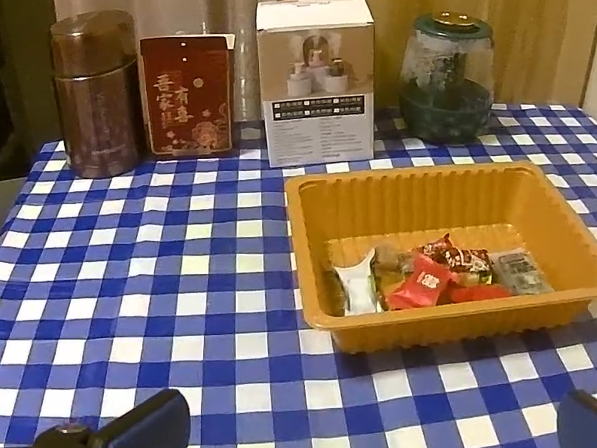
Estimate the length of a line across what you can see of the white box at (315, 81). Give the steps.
Real span ≈ 13.1 cm
Edge pixels: (261, 85), (373, 77)
Span in the image = √((373 − 261)² + (85 − 77)²) = 112 px
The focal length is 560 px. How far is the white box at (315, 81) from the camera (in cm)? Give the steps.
Distance = focal length × real span / span in the image = 560 × 13.1 / 112 = 65.5 cm
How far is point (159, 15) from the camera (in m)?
1.410
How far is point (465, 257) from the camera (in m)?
0.524
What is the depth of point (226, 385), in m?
0.430
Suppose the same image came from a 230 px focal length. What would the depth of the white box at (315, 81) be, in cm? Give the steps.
Distance = focal length × real span / span in the image = 230 × 13.1 / 112 = 26.9 cm
